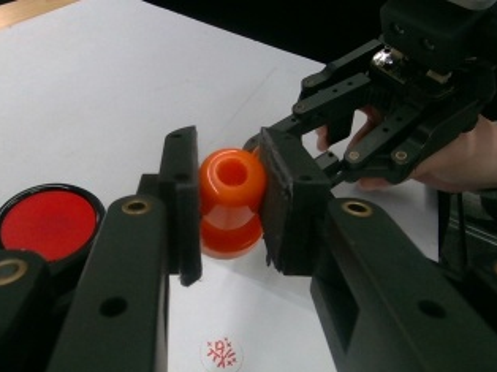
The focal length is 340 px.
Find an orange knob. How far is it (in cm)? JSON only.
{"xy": [233, 179], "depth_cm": 10.0}
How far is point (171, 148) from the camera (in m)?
0.094
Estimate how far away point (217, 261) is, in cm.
22.6
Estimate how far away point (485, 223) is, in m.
1.241
